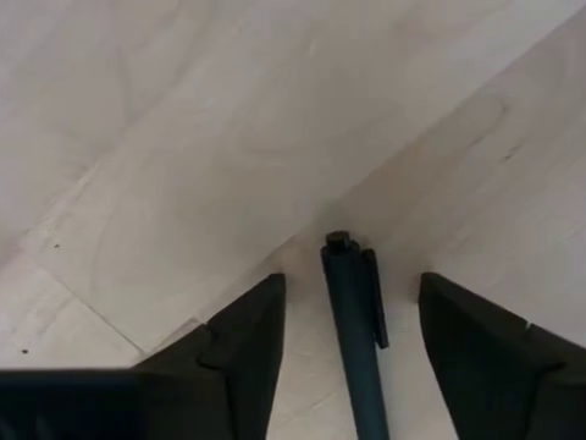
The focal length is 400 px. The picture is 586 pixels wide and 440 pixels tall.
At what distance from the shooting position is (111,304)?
10.4 cm

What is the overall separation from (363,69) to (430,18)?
1.6cm

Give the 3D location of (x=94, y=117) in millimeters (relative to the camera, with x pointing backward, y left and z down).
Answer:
(-89, 44, -23)

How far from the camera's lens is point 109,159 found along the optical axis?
9.2cm

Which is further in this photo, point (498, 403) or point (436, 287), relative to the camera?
point (436, 287)

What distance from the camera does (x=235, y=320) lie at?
0.247 feet

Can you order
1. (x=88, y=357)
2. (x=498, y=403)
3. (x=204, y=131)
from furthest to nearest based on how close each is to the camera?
(x=88, y=357) → (x=204, y=131) → (x=498, y=403)

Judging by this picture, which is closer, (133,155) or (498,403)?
(498,403)

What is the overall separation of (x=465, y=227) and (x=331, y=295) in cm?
3.5

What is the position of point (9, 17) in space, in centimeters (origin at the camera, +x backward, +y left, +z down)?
(-8.4, 5.9, -4.2)

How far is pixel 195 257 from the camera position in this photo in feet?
0.32

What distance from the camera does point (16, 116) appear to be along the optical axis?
9.1 centimetres

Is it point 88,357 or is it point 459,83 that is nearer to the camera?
point 459,83

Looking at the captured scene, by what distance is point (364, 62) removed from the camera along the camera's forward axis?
0.266 feet

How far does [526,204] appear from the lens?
0.09m

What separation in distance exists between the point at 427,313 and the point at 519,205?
3.3 centimetres

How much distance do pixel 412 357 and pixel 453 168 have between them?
50 millimetres

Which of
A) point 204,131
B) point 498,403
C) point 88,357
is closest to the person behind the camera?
point 498,403

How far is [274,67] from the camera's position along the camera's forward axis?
0.08 m

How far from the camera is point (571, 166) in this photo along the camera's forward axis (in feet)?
0.28

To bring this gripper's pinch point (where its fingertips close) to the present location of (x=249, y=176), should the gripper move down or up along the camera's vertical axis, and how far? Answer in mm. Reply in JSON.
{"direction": "up", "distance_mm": 29}

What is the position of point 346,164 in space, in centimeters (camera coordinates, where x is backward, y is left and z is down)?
(-8.8, -1.2, -1.2)

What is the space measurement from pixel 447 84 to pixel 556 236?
44mm

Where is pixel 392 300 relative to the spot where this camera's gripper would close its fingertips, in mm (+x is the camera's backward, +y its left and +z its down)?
(12, -9, 1)

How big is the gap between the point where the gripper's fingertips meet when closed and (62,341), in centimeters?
7.9

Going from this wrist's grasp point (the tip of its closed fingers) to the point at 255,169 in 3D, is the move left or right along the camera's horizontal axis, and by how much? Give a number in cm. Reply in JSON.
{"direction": "left", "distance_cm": 2.4}
